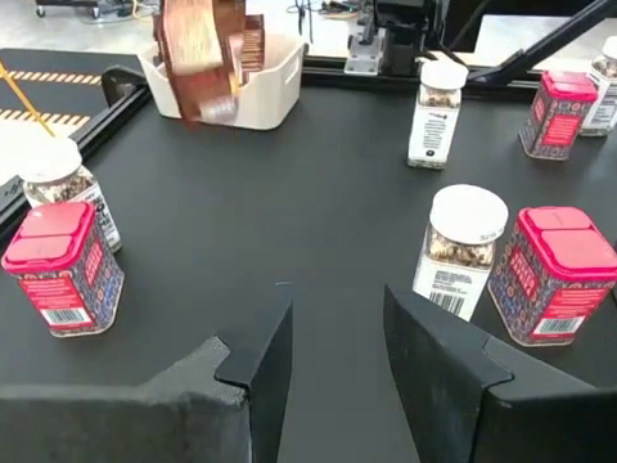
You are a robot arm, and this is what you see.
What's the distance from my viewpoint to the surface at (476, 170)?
47.5 cm

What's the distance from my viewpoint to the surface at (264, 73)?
48.8 cm

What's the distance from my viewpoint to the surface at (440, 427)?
7.4 cm

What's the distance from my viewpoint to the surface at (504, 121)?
55.9 cm

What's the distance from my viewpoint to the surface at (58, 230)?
27.8 cm

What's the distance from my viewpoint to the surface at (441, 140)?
45.1 cm

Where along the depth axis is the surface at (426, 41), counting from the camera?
63.4 cm

